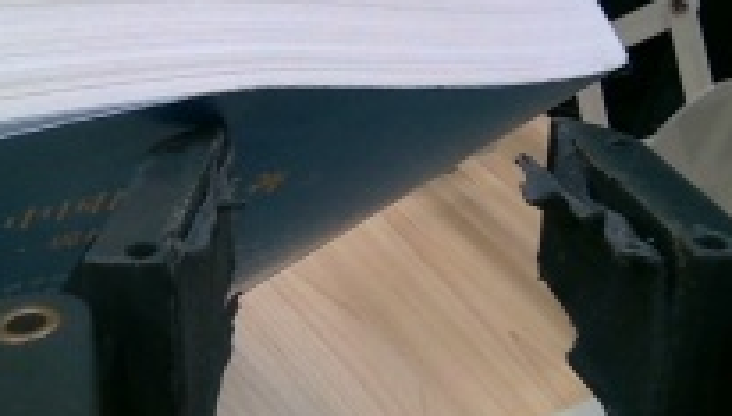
Depth to the spot at pixel (275, 8), please. Use inches. Just the number. 4.1
Tell me the distance from the viewpoint to the spot at pixel (499, 183). Use inches. Just the number. 18.7
Which lies at a shorter distance from the camera: the spot at pixel (673, 5) or the spot at pixel (684, 254)? spot at pixel (684, 254)
Please tell me the depth of the spot at pixel (556, 403) as seen from the camera. Use inches. Just the number. 13.8
What's the camera's distance to the spot at pixel (119, 311), in inches? Just the number. 2.7
From the camera, how far is the spot at pixel (620, 357), in inches? Just the number. 3.4
In three-dimensional space, how far apart are the spot at pixel (556, 403) and the spot at pixel (673, 5), in inches? Just the number. 7.3
